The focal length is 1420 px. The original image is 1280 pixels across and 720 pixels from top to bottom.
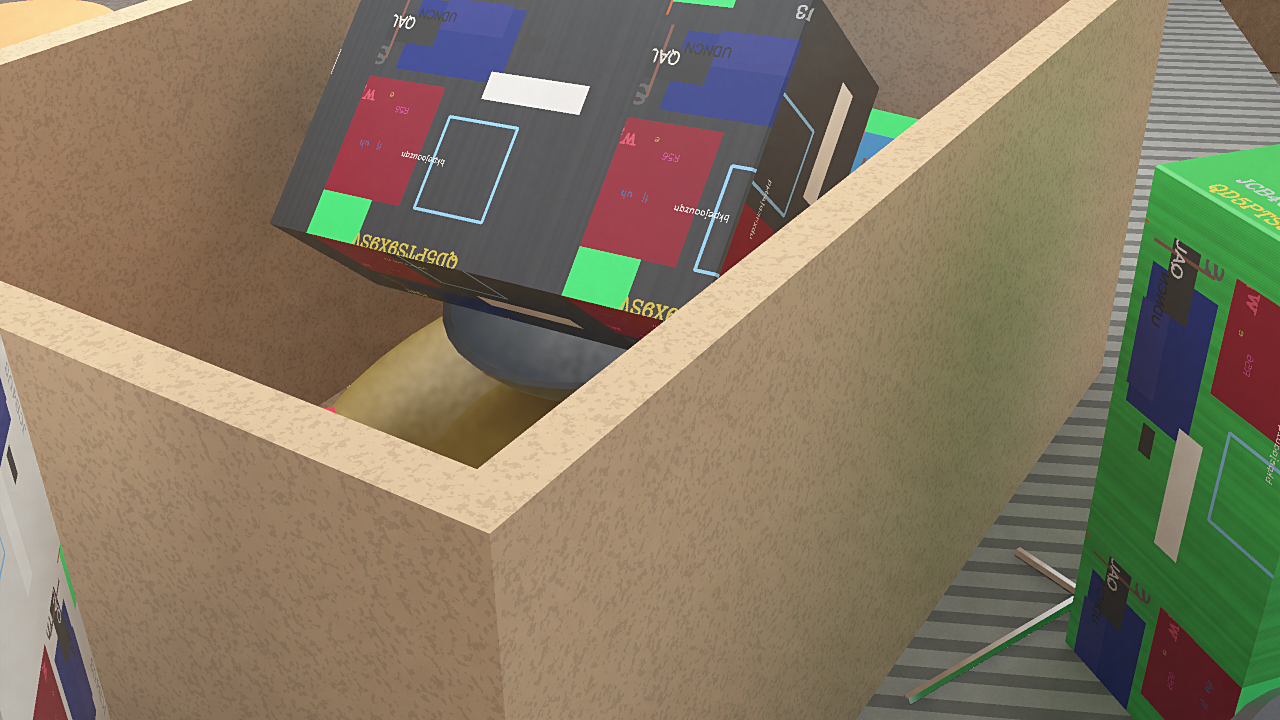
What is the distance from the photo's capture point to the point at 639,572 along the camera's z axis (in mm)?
261

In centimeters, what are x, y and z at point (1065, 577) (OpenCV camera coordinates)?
(13.8, 7.0, 45.8)

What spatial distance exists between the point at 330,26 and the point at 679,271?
20.2 cm

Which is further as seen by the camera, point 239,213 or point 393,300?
point 393,300

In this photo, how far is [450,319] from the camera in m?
0.468

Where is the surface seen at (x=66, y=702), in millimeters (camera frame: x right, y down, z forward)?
(-93, 56, 230)

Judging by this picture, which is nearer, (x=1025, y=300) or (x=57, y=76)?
(x=57, y=76)

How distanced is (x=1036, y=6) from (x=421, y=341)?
0.831 feet

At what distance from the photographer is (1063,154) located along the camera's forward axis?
0.432 meters

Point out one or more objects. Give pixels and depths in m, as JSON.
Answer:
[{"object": "box", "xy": [573, 150], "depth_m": 0.397}]

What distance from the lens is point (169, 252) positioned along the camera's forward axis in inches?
18.41

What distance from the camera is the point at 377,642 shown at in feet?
0.804

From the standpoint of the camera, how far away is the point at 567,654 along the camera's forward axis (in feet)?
0.808

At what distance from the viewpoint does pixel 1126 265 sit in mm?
650

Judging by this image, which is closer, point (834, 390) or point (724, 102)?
point (834, 390)

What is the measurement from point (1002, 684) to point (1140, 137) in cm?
21.4

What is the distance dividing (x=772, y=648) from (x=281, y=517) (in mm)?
135

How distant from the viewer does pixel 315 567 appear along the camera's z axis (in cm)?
24.5
